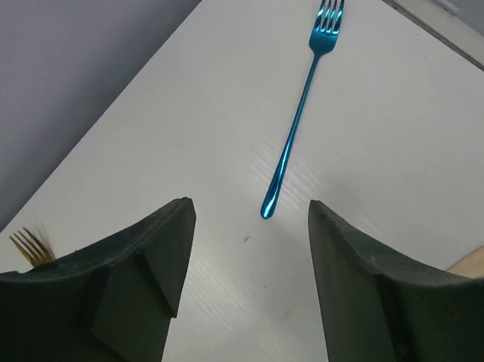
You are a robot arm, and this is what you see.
[INFO] end effector tip to the fork at (325,32) distance: 22.3 centimetres
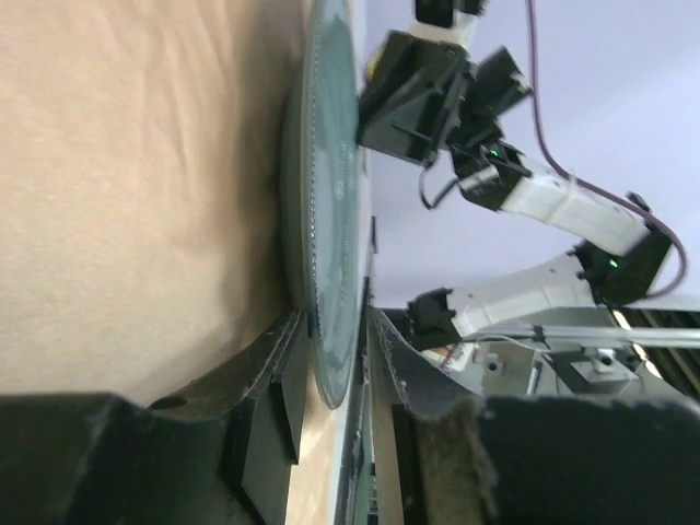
[INFO] end effector tip to the grey-green plate at (310,235) distance: 3.0 centimetres
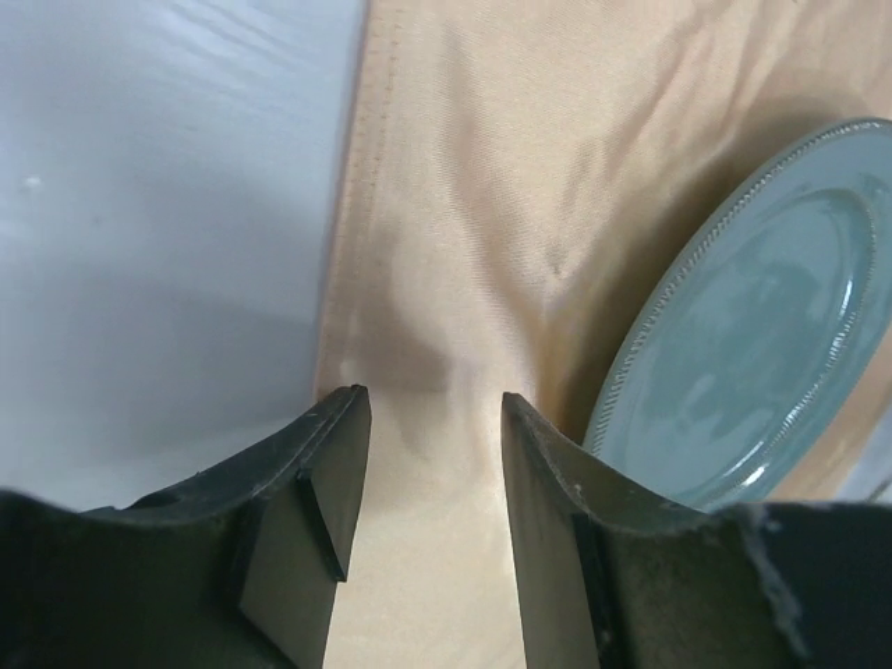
[INFO] end effector tip to the grey-green plate at (760,328) distance: 18.0 centimetres
